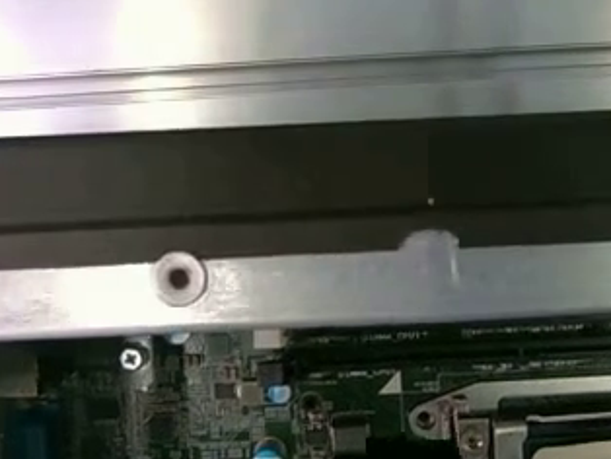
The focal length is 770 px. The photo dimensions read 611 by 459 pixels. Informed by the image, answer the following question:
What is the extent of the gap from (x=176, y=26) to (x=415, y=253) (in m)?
0.193

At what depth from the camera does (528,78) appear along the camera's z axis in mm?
241

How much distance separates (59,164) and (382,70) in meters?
0.184

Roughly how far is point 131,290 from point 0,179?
0.051ft

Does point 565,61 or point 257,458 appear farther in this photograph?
point 565,61

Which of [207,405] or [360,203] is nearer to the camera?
[360,203]

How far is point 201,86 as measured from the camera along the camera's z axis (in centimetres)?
24.7

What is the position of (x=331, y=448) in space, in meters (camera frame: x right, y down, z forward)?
(0.008, 0.062, 0.224)

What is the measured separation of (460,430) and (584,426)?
35mm

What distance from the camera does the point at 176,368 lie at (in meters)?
0.228

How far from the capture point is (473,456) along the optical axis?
0.716 feet

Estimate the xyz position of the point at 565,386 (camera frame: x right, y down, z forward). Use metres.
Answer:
(0.074, 0.045, 0.218)

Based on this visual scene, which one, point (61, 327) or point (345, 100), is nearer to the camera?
point (61, 327)

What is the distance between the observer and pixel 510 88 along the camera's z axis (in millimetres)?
242

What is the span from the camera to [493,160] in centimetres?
6.9

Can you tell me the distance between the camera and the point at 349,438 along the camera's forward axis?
22.0 centimetres

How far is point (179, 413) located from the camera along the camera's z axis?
0.749 ft

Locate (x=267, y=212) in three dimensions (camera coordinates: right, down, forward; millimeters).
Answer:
(-3, -2, 71)

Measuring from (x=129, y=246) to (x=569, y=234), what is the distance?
40 mm

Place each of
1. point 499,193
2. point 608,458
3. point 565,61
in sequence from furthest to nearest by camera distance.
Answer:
point 565,61
point 608,458
point 499,193

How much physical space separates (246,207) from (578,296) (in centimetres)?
3.2

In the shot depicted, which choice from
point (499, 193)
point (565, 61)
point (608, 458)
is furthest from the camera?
point (565, 61)

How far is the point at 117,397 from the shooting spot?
229 mm
